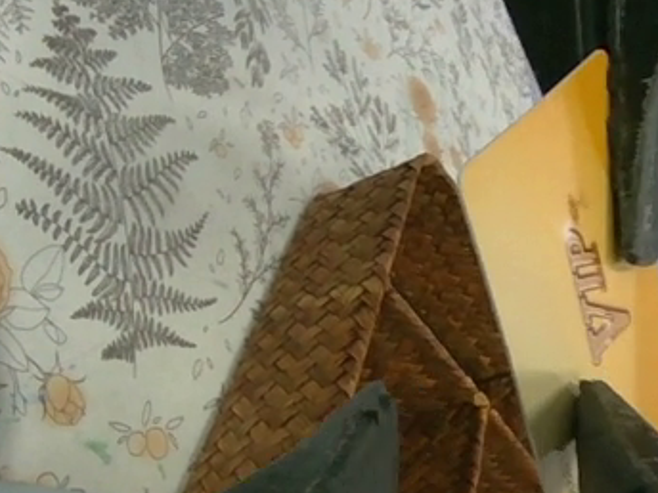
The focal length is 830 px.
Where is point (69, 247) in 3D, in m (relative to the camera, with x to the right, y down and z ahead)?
(-0.098, 0.001, 0.346)

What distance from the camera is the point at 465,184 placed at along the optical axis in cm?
12.2

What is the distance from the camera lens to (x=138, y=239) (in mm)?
375

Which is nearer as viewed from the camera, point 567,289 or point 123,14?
point 567,289

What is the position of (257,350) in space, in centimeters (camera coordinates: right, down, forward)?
(-3.1, 4.8, 38.8)

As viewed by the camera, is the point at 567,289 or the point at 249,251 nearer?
the point at 567,289

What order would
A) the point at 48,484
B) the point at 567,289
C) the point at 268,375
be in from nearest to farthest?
the point at 567,289
the point at 48,484
the point at 268,375

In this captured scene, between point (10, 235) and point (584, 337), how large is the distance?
9.67 inches

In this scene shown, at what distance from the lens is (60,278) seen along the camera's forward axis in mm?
338

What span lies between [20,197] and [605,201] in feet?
0.820

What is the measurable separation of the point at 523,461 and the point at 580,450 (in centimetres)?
33.0

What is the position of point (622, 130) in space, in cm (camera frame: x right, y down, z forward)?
(5.4, -2.1, 14.6)

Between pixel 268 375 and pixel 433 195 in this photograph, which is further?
pixel 433 195

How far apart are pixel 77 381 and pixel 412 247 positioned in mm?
230

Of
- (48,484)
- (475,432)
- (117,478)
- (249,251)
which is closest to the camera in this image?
(48,484)

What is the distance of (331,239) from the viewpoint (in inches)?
16.68

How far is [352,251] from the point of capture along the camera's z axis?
402 mm

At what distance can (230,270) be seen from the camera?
1.358ft

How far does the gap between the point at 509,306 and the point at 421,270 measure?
382 mm

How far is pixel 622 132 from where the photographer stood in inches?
5.76

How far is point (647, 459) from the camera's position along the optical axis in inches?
3.71

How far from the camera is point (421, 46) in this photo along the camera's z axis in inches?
26.52

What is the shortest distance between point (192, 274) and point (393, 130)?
0.243 meters
